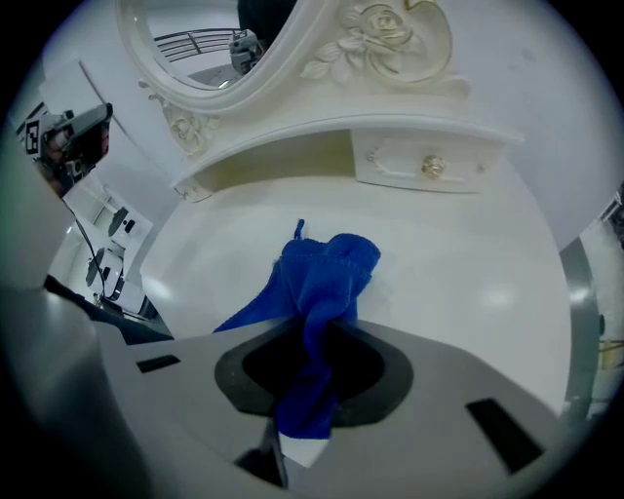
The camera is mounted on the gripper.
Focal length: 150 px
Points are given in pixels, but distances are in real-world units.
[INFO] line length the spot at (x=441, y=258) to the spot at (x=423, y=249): 1.9 cm
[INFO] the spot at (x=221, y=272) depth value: 20.7 cm
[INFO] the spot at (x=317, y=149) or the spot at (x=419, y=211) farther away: the spot at (x=317, y=149)
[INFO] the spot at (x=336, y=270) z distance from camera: 10.2 cm
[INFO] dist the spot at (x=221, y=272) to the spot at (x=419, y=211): 28.2 cm
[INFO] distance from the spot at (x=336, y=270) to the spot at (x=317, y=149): 23.6 cm
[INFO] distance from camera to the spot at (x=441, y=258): 11.3 cm
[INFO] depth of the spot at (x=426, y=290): 10.8 cm
